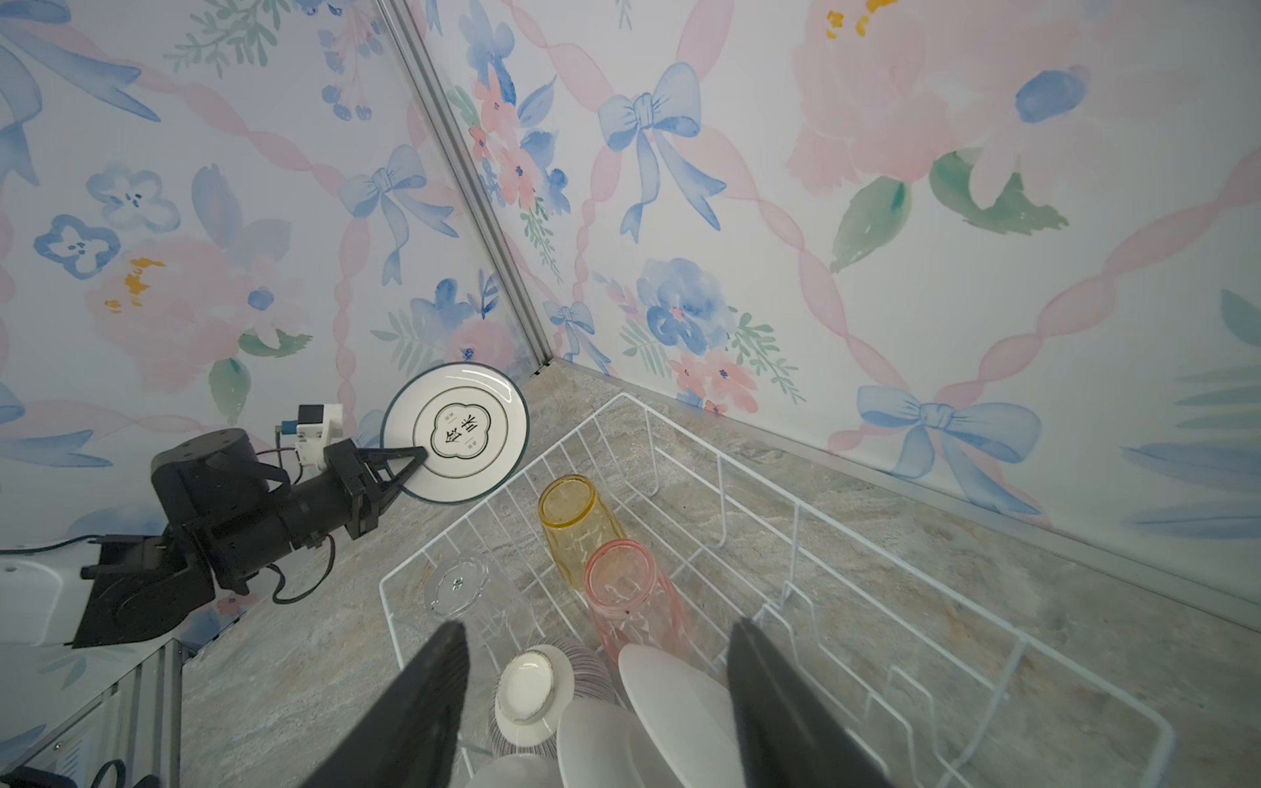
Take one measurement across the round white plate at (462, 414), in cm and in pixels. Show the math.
True size ≈ 17.4 cm
Edges: (426, 371), (488, 492)
Size in pixels = √((488 − 426)² + (492 − 371)²) = 136 px
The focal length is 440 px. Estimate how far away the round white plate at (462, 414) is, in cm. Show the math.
Distance from the camera = focal length × true size / size in pixels = 440 × 17.4 / 136 = 56.3 cm
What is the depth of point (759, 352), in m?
0.54
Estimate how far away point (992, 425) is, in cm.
39.6
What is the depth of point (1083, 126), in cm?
26.7
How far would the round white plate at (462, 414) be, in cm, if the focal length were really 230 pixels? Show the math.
Distance from the camera = focal length × true size / size in pixels = 230 × 17.4 / 136 = 29.4 cm
